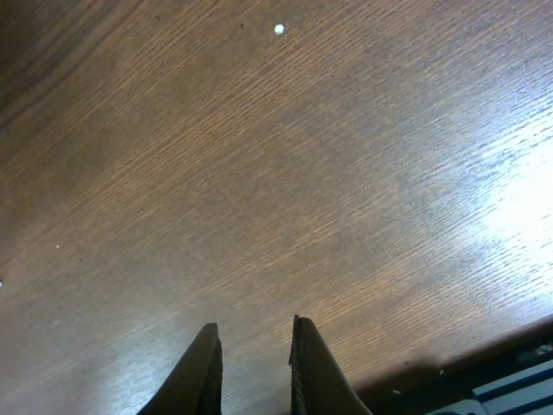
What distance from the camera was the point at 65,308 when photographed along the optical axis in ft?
0.942

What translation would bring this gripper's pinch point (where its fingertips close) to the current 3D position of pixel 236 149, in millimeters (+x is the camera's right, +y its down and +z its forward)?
(-17, -72, 144)

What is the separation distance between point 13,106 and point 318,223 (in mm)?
222

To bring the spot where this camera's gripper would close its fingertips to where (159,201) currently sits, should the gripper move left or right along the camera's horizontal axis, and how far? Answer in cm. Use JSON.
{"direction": "left", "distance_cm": 7.2}

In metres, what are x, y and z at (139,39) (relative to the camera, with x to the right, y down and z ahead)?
(-0.084, -0.103, 0.220)

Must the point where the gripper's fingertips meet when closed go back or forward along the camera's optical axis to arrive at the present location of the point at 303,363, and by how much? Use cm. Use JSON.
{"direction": "back", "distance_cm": 1.9}

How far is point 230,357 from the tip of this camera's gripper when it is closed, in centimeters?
21.6

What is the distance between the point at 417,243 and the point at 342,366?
110 mm

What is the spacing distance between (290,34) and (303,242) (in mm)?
130

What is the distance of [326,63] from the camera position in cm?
22.0

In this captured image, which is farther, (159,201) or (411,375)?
(411,375)

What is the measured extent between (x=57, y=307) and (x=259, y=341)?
16.7cm

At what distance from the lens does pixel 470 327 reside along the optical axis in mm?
270

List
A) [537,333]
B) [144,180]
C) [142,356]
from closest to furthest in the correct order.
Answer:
[144,180]
[537,333]
[142,356]

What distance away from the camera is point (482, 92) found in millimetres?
222

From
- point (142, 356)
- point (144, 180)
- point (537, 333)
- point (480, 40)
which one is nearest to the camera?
point (480, 40)

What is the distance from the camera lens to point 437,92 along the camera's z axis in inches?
8.78

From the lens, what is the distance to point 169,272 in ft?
0.887

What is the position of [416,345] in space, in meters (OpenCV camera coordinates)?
(0.099, 0.099, 0.278)

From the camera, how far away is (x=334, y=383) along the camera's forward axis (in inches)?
2.56

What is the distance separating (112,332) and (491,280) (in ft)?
0.921

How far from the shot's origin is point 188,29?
0.714ft

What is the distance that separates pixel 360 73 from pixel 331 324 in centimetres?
17.2

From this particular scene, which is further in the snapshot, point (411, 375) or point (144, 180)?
point (411, 375)

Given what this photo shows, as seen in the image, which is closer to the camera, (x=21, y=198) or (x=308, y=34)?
(x=308, y=34)

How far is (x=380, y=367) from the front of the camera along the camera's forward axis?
285 mm

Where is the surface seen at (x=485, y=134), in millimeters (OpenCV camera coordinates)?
(121, -43, 229)
